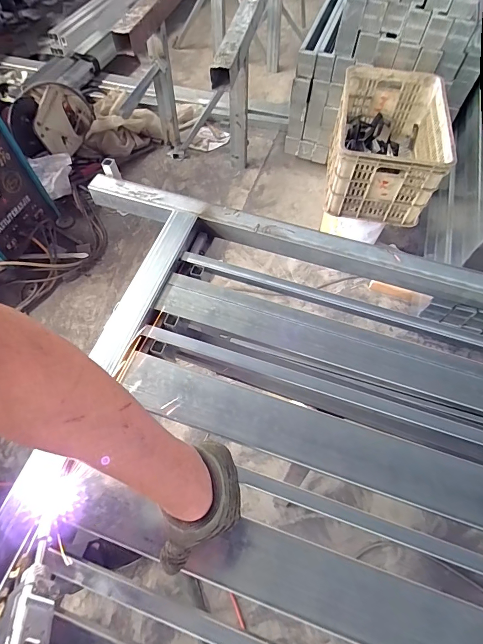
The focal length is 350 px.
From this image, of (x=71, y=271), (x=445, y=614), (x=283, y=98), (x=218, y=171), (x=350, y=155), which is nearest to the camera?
(x=445, y=614)

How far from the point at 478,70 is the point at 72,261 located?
6.011 ft

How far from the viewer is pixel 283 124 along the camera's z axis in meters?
2.107

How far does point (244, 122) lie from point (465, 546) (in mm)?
1851

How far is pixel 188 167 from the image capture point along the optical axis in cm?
198.6

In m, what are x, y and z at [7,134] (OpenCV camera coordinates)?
(-0.913, -0.730, 1.374)

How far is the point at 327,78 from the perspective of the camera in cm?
158.6

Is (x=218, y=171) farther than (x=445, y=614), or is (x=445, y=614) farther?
(x=218, y=171)

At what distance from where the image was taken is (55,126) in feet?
5.749

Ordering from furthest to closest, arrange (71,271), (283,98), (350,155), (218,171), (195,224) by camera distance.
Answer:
(283,98) → (218,171) → (71,271) → (350,155) → (195,224)

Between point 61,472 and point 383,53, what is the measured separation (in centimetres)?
180.9

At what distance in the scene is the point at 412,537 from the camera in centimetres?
44.2

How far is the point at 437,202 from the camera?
1.664 m

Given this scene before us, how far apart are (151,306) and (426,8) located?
1531 millimetres

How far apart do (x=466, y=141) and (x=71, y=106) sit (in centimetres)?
201.7

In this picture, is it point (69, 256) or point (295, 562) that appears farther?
point (69, 256)

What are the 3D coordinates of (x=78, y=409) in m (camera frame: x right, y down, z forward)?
(-0.120, 0.065, 0.259)

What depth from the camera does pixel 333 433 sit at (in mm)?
504

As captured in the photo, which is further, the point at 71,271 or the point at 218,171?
the point at 218,171

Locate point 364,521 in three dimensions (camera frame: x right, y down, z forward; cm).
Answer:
(15.6, 25.2, 44.6)

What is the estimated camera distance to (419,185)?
1136mm

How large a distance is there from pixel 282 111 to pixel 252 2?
2.119 feet

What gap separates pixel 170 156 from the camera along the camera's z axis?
6.633 feet
